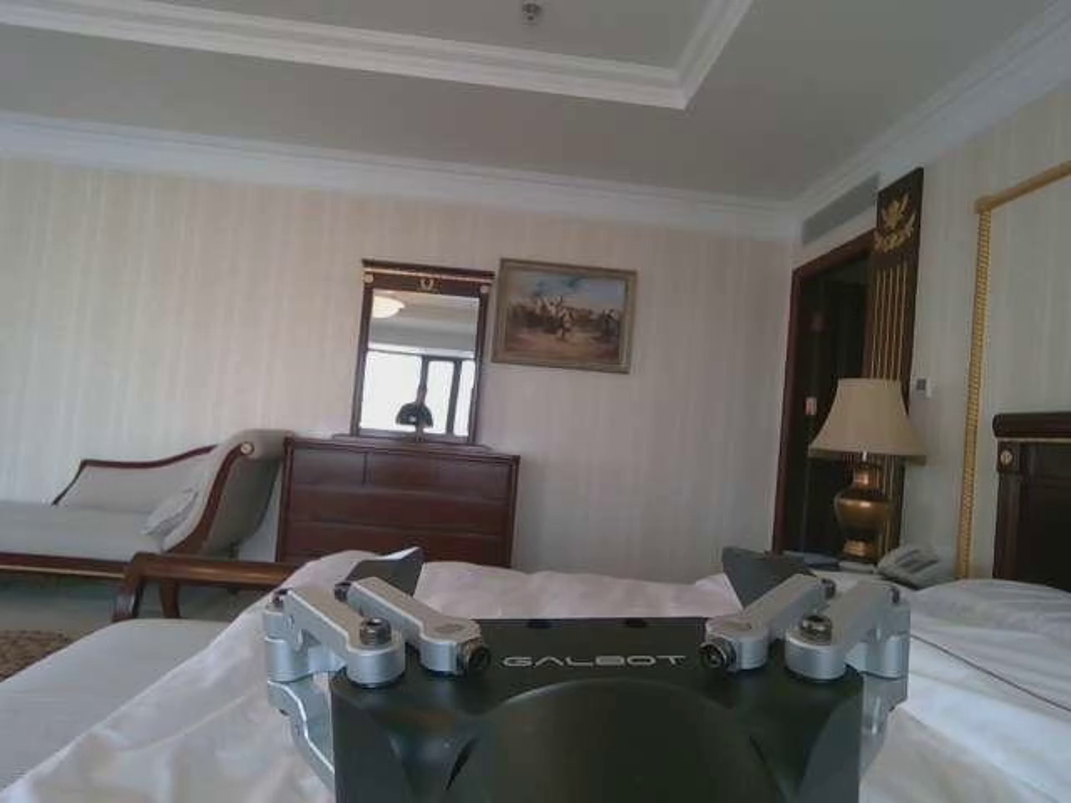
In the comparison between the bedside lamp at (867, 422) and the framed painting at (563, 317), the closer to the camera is the bedside lamp.
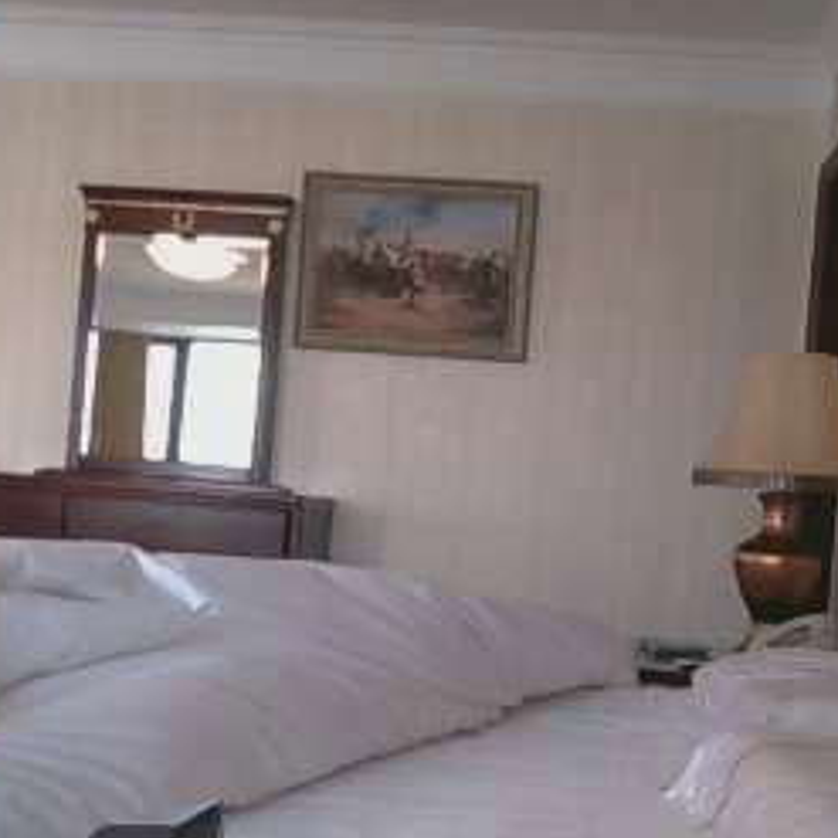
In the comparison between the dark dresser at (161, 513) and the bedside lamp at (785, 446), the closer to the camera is the bedside lamp.
